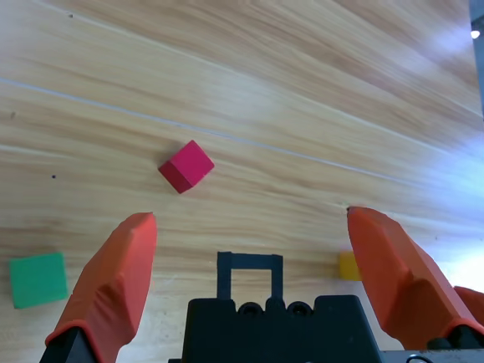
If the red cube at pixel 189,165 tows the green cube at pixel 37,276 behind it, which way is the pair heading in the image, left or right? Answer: right
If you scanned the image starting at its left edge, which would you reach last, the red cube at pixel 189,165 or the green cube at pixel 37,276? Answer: the red cube
